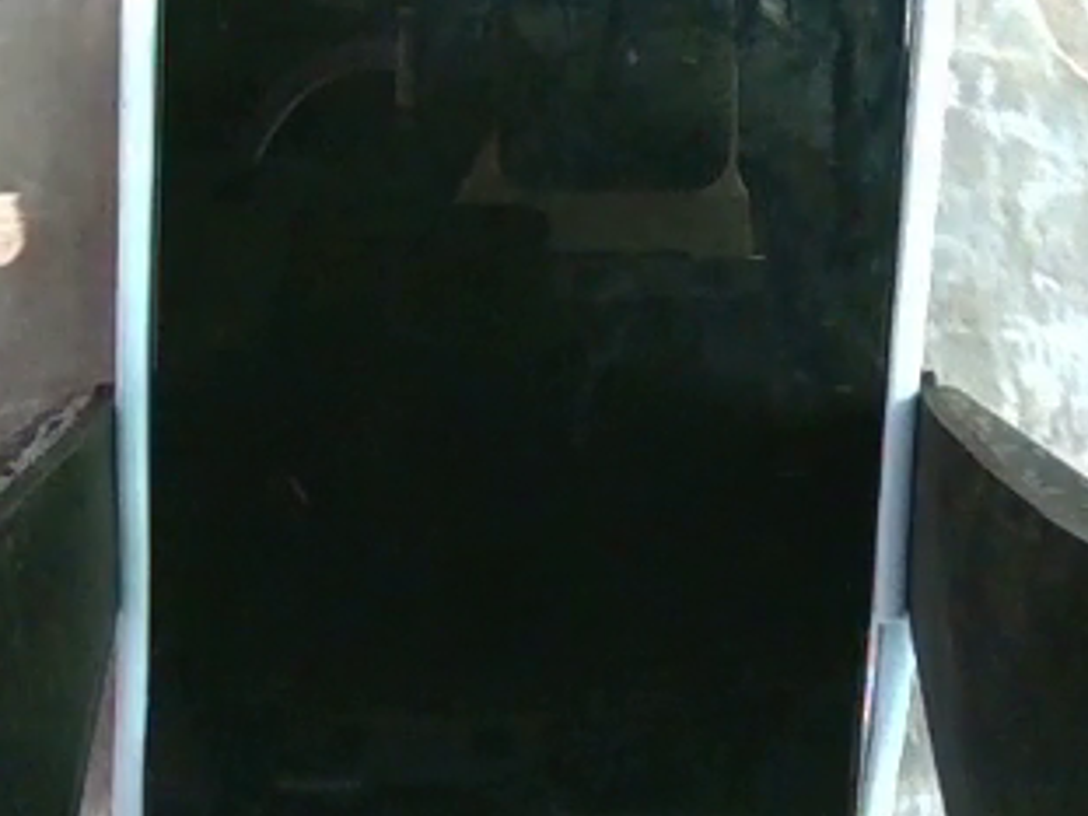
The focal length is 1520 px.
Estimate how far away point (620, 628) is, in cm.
14.5
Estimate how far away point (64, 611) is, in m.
0.12
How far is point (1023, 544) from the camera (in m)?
0.11
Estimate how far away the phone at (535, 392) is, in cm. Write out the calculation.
Physical span ≈ 7.5 cm
Endpoints: (119, 386), (913, 399)
Apparent span = √((913 − 119)² + (399 − 386)²) = 794 px
Distance = focal length × physical span ÷ apparent span = 1520 × 7.5 ÷ 794 = 14.4 cm
